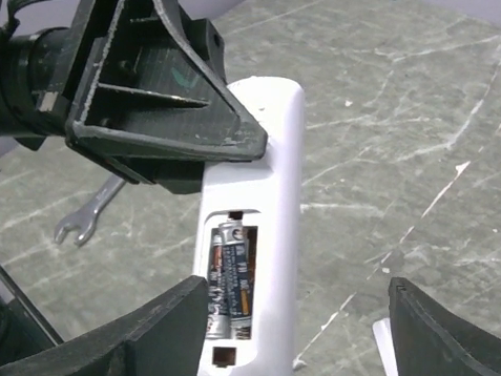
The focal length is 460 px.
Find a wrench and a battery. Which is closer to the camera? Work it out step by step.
Wrench: at (80, 221), depth ≈ 52.3 cm
Battery: at (231, 230), depth ≈ 18.7 cm
Compare the depths: 18.7 < 52.3
Closer to the camera: battery
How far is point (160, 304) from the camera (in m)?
0.117
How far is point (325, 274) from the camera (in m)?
0.455
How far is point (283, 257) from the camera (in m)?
0.184
